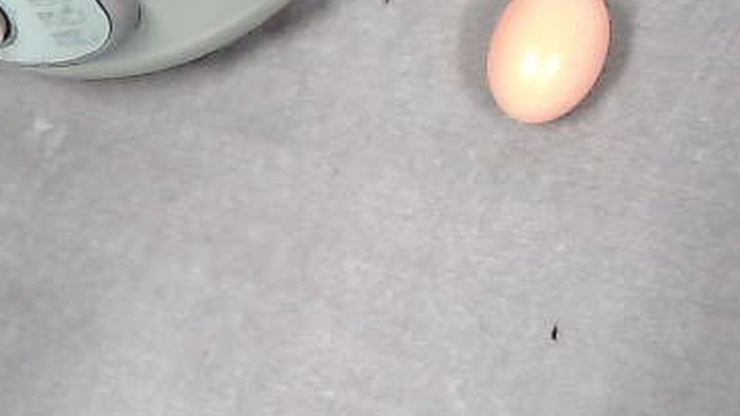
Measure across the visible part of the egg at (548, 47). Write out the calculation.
Actual size ≈ 4.2 cm
Opposite edges: (490, 47), (606, 47)
Size in pixels = 606 − 490 = 116 px
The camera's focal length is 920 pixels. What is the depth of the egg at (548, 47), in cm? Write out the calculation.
Depth = focal length × actual size / size in pixels = 920 × 4.2 / 116 = 33.3 cm
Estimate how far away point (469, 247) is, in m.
0.360
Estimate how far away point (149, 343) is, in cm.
38.0
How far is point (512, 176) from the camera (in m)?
0.365
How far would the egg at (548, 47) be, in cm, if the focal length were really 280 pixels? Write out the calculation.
Depth = focal length × actual size / size in pixels = 280 × 4.2 / 116 = 10.1 cm
